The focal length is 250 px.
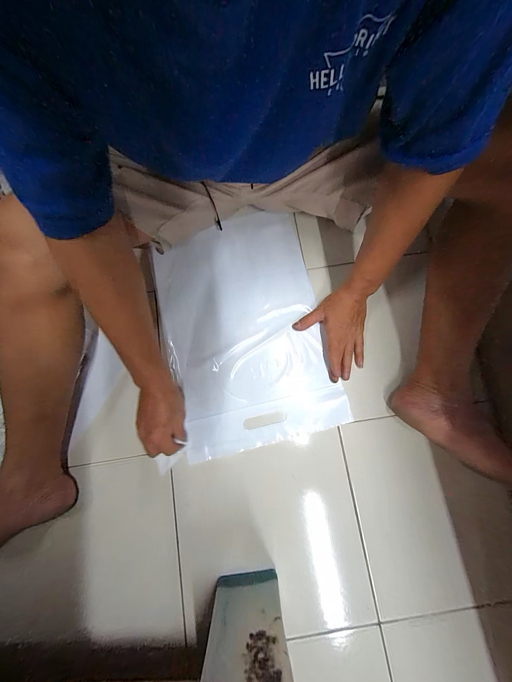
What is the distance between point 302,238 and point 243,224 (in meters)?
0.12

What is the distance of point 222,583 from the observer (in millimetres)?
392

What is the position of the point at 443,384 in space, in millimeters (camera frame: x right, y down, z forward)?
(297, 69, 404)

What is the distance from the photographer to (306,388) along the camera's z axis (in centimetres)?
46.7

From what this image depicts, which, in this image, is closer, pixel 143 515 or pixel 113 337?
pixel 113 337

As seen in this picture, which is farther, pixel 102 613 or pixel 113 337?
pixel 102 613

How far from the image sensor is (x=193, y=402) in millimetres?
453

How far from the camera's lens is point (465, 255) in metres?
0.40

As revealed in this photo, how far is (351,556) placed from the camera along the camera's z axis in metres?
0.42

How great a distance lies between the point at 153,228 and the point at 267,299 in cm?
23.1

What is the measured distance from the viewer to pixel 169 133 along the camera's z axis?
0.989 ft

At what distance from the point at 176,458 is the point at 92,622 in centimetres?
26.5

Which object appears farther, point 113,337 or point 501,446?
point 501,446

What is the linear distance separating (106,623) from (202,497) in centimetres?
22.8

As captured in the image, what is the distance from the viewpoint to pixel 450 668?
39.4 cm

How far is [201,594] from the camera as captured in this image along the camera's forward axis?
0.40 m

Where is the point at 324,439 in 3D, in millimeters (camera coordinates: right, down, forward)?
(121, 177, 453)

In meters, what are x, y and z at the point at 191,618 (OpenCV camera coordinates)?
(-0.102, 0.439, 0.397)

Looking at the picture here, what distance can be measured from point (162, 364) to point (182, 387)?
0.300 feet

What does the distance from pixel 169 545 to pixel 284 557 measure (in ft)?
0.63

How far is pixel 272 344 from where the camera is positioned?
48.2 centimetres
